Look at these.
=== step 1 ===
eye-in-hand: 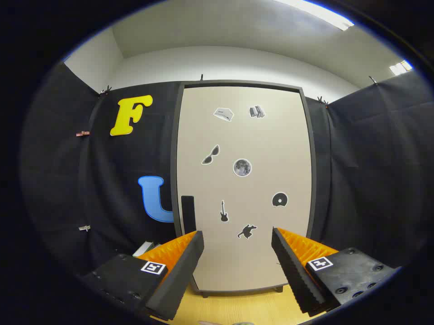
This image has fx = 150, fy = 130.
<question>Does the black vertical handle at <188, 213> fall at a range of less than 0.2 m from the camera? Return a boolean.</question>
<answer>false</answer>
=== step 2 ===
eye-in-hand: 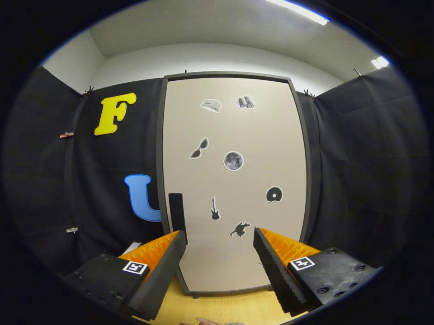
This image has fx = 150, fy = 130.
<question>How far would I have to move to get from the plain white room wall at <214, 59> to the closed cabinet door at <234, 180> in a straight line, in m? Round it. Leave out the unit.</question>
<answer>1.19</answer>
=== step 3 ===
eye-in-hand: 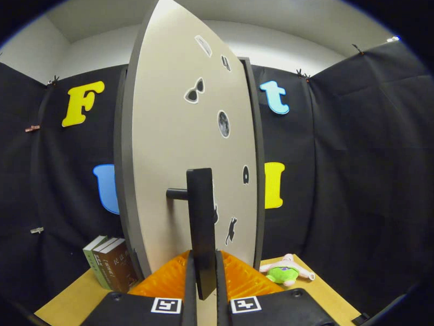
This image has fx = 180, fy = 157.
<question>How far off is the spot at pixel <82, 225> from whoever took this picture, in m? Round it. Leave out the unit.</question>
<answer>0.75</answer>
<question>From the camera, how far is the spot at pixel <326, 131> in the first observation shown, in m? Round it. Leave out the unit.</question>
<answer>0.96</answer>
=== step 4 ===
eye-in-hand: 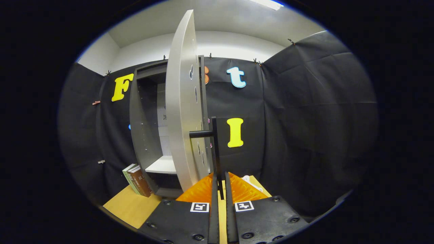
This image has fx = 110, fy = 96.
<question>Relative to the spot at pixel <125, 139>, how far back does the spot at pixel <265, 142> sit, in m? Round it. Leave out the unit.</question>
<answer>0.39</answer>
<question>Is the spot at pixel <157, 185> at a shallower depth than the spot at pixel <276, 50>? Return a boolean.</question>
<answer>true</answer>
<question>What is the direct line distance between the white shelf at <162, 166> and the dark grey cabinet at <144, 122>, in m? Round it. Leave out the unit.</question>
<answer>0.31</answer>
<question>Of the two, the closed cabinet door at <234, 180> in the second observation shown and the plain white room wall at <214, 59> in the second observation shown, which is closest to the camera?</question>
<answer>closed cabinet door</answer>
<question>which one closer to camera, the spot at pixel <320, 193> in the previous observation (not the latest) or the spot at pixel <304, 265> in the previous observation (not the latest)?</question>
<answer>spot at pixel <304, 265> in the previous observation (not the latest)</answer>
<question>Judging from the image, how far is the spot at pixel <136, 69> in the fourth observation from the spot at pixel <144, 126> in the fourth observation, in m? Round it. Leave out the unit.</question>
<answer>0.38</answer>
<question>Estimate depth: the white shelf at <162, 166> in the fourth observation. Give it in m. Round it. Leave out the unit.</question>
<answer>0.53</answer>
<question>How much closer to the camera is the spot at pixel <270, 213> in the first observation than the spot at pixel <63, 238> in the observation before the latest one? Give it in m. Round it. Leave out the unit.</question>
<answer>0.33</answer>
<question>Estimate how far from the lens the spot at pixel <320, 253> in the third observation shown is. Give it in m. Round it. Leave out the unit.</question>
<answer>1.00</answer>
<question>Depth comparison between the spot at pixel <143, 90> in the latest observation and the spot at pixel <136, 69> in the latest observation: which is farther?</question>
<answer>spot at pixel <143, 90> in the latest observation</answer>
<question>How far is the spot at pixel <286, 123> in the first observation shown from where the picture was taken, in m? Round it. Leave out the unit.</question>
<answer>0.37</answer>
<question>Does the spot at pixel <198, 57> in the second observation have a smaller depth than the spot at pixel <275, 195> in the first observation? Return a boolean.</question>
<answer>false</answer>
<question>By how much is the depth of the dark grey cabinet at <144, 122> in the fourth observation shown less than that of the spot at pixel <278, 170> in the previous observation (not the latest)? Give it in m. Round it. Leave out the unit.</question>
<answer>0.54</answer>
